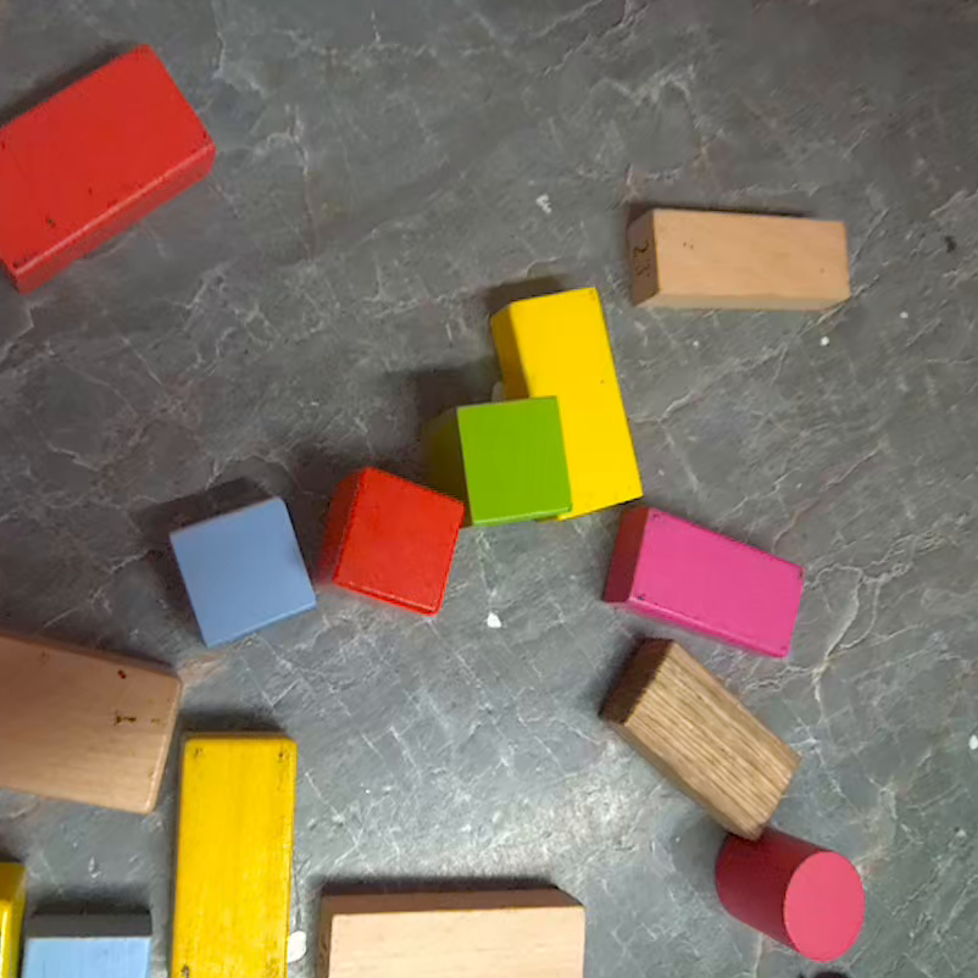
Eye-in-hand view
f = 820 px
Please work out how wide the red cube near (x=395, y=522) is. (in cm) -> 3.3 centimeters
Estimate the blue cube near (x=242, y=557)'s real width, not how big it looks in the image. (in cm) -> 3.0 centimeters
